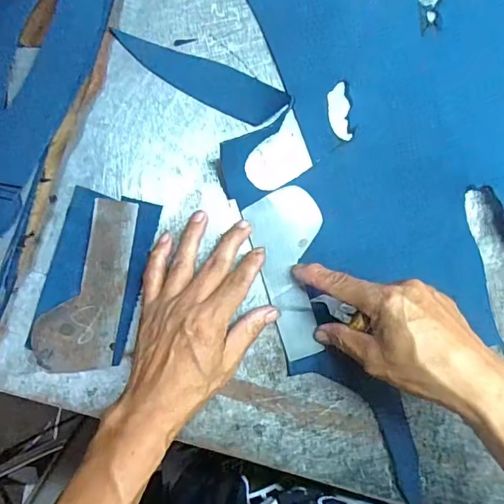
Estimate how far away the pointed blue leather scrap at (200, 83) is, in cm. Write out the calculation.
Endpoints: (111, 31), (280, 109)
Real size ≈ 15.9 cm
Apparent size = √((280 − 111)² + (109 − 31)²) = 186 px
Focal length ≈ 470 px
Distance from the camera = focal length × real size ÷ apparent size = 470 × 15.9 ÷ 186 = 40.2 cm
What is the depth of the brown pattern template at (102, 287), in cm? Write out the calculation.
Endpoints: (99, 198), (67, 372)
Real size ≈ 14.4 cm
Apparent size = √((99 − 67)² + (372 − 198)²) = 177 px
Distance from the camera = focal length × real size ÷ apparent size = 470 × 14.4 ÷ 177 = 38.2 cm
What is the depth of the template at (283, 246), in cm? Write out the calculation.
Endpoints: (273, 191), (323, 350)
Real size ≈ 14.1 cm
Apparent size = √((323 − 273)² + (350 − 191)²) = 167 px
Distance from the camera = focal length × real size ÷ apparent size = 470 × 14.1 ÷ 167 = 39.7 cm
